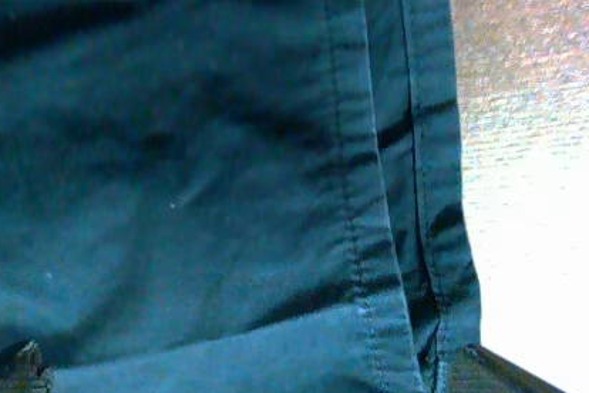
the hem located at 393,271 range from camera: 171mm
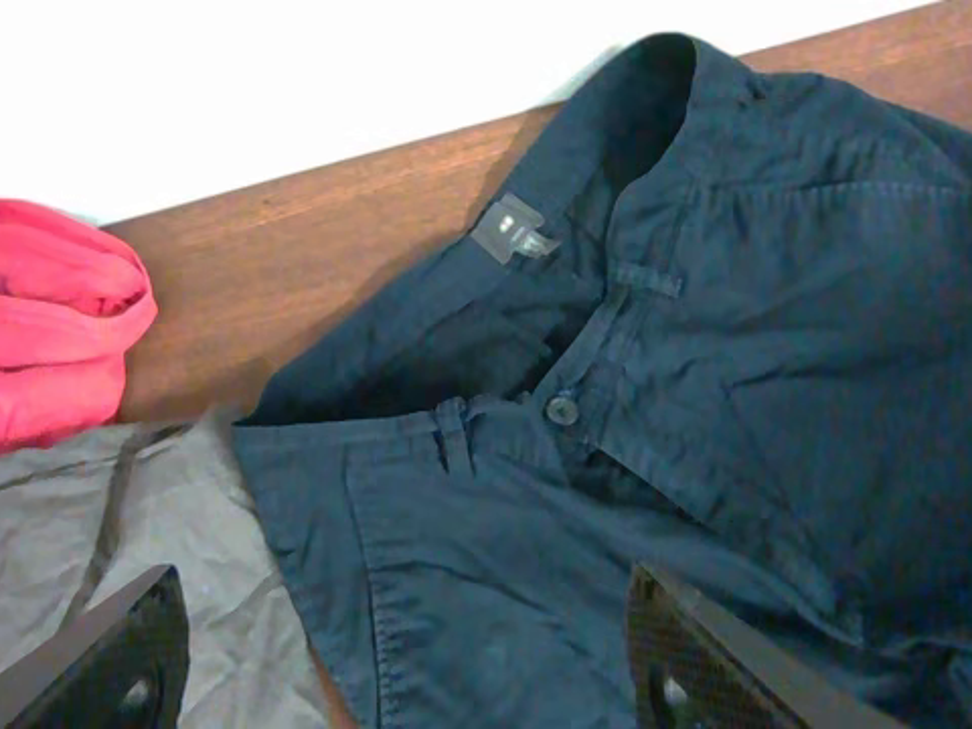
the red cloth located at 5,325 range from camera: 393mm
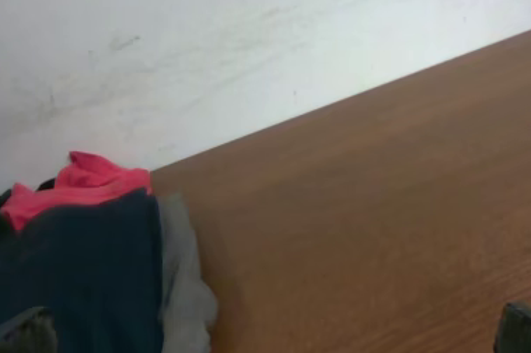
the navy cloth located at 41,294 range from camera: 353mm
